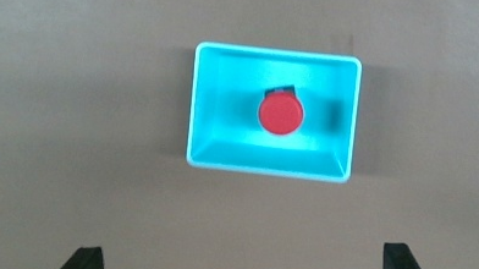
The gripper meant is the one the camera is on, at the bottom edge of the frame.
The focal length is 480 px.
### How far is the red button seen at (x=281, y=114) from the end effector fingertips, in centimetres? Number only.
24.9

